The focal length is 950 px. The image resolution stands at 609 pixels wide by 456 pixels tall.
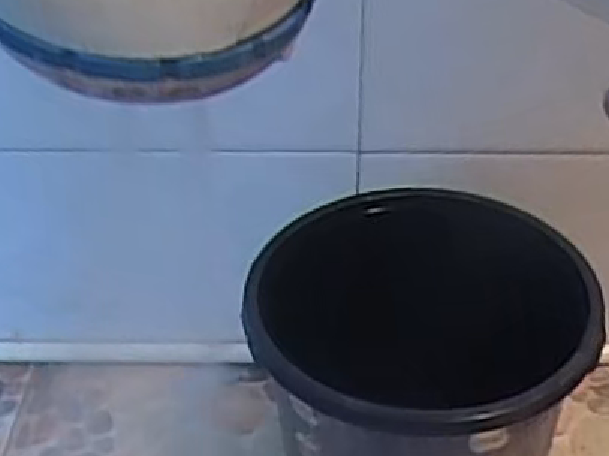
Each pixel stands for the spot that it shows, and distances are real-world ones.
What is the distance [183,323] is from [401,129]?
1.087 feet

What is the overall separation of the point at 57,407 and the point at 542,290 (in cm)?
50.6

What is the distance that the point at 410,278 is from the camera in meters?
0.765

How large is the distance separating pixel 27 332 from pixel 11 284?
0.062 meters

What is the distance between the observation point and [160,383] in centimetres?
99.0

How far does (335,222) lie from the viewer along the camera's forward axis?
0.752 meters

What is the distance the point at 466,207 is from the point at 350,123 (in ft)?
0.445

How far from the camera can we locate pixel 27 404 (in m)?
0.964

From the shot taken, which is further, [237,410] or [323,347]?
[237,410]

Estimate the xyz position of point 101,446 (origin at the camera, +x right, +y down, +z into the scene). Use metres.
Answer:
(-0.200, 0.214, 0.920)

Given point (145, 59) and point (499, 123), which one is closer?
point (145, 59)

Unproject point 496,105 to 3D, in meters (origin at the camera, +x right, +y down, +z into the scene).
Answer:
(0.157, -0.100, 0.797)

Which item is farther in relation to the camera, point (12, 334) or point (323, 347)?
point (12, 334)

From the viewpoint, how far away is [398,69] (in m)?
0.753

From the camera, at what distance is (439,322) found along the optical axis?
0.761 meters

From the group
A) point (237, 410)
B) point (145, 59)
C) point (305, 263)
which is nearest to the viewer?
point (145, 59)

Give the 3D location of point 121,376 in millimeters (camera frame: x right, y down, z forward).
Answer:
(-194, 157, 1001)

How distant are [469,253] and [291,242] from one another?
0.142m

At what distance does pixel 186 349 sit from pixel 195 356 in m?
0.013

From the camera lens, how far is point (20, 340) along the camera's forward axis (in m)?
1.012

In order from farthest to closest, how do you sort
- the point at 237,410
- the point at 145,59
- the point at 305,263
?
the point at 237,410 > the point at 305,263 > the point at 145,59

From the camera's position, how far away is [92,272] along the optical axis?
967 mm

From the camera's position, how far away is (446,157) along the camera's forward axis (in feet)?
2.825
